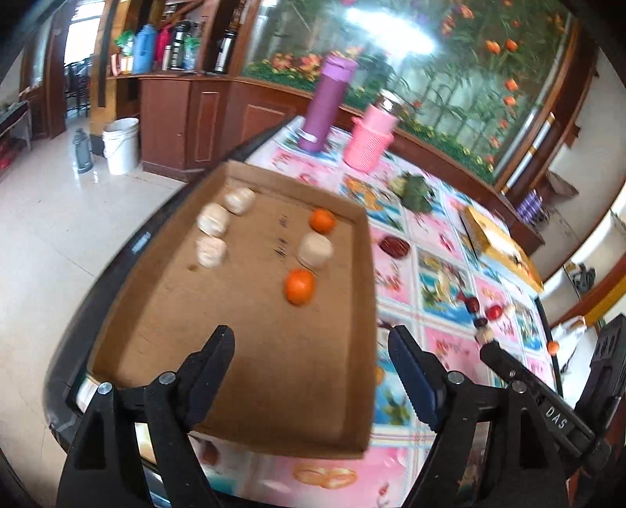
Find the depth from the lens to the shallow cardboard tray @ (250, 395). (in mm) 164 mm
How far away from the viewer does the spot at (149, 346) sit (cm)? 15.7 cm
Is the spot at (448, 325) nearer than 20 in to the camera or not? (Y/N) Y
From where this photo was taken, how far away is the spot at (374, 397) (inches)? 6.2 in
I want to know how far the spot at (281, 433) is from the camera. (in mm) 150 mm
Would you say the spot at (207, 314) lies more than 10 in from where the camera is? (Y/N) N
